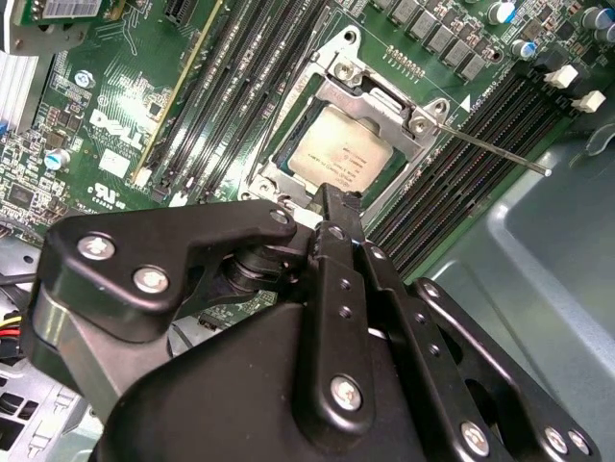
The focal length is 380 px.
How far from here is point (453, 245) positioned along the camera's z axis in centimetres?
22.6

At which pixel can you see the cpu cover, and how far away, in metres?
(376, 93), 0.172 metres

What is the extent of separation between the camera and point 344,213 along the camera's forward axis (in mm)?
149

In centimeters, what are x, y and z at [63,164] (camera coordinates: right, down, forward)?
(-12.3, -3.3, 19.0)

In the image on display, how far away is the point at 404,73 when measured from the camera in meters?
0.178

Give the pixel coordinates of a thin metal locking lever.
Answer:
[501, 154]

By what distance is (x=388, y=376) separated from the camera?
0.082 m

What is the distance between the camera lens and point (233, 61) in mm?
172

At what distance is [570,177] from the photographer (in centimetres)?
18.6

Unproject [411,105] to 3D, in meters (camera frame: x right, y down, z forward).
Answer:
(0.050, -0.059, 0.181)

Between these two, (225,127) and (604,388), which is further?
(225,127)

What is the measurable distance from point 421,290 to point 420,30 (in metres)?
0.115

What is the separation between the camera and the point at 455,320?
0.110 meters

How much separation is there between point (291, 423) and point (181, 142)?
158 mm

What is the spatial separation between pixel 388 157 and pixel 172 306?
148mm

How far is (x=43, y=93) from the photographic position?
0.586 ft

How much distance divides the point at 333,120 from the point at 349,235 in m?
0.070

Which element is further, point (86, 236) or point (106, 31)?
point (106, 31)

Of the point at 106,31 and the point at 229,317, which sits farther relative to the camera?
the point at 229,317
